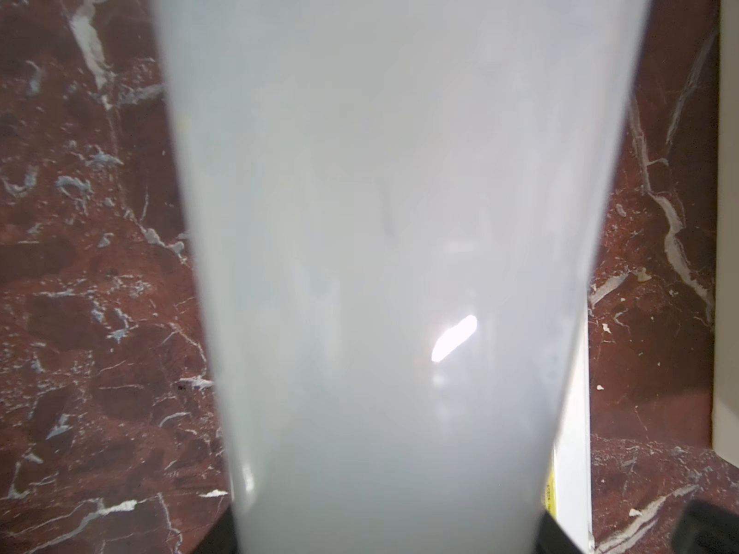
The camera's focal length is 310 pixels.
Q1. Please compute the straight-line distance between the surface at (351, 521) and the surface at (641, 81). [cm]
A1. 28.4

Q2. The surface at (723, 263) is how far from the surface at (39, 285)? [cm]
A2. 43.6

Q3. Which object lies further away from the lens, the surface at (75, 193) or the surface at (723, 263)?
A3. surface at (723, 263)

Q4. Compared with the surface at (574, 469), is the surface at (606, 412) farther from the camera?
A4. yes

Q5. Determine whether the surface at (351, 521) or the surface at (39, 285) is closer to the camera.
A5. surface at (351, 521)

Q6. Tell me how far into the scene the surface at (641, 81) sits, measured from the camera. [cm]
A6. 19.8

